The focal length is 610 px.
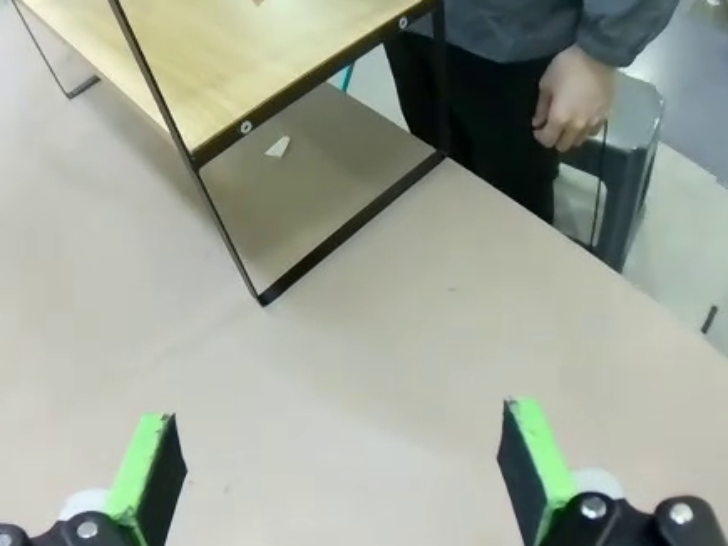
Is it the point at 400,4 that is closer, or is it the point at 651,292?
the point at 400,4

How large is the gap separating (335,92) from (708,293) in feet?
3.593

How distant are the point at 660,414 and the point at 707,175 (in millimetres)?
1358

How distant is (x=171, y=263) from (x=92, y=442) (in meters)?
0.161

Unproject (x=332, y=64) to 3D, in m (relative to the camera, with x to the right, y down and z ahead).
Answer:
(-0.018, -0.126, 0.350)

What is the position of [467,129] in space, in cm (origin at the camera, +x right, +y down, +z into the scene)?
(14.3, -19.3, 79.9)

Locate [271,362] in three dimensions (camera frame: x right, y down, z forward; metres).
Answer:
(-0.065, 0.064, 0.422)

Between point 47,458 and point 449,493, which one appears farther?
point 47,458

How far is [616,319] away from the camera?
410 mm

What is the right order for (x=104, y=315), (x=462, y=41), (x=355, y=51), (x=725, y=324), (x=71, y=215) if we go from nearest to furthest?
(x=355, y=51)
(x=104, y=315)
(x=71, y=215)
(x=462, y=41)
(x=725, y=324)

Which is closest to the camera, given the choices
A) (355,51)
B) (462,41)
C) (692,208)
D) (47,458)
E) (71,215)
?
(355,51)

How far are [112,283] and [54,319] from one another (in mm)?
60

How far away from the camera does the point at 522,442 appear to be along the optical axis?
0.125 meters

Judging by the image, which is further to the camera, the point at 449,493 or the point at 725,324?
the point at 725,324

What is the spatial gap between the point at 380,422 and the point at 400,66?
572 mm

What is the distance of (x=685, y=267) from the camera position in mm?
1302

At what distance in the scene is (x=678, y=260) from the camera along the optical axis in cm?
131.5

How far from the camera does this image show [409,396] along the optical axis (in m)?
0.398

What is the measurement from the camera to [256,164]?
531mm

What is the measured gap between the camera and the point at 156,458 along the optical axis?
122 mm

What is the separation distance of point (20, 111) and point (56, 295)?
308 millimetres

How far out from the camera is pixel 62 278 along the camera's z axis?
0.482m

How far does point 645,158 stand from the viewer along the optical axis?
108.2 cm
